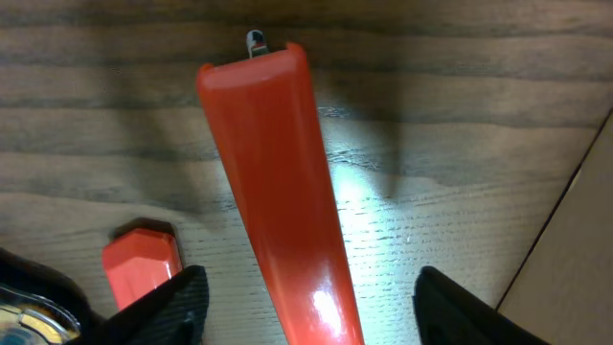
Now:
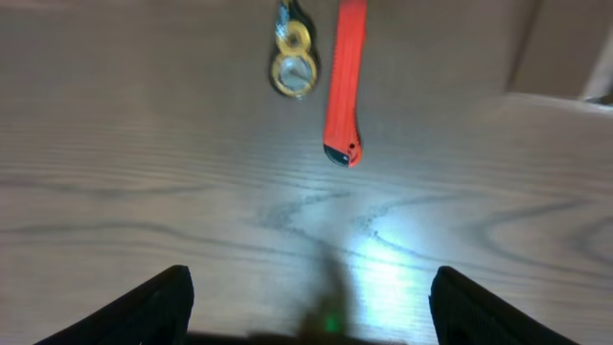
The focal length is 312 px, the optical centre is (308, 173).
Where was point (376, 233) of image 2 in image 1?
out of view
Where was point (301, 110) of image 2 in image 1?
out of view
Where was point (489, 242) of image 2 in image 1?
out of view
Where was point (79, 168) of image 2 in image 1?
out of view
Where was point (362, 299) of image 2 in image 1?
out of view
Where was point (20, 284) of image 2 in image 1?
out of view
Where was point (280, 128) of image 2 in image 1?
out of view
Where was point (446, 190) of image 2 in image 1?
out of view
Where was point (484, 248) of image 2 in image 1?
out of view
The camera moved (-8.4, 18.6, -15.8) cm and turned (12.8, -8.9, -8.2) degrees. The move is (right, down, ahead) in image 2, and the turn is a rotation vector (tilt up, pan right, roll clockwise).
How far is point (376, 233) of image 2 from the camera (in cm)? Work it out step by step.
Match in image 1: out of view, so can't triangulate
Depth by eye ≈ 32.5 cm
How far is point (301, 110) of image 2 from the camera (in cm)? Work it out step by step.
Match in image 1: out of view, so can't triangulate
Depth by eye ≈ 29.9 cm
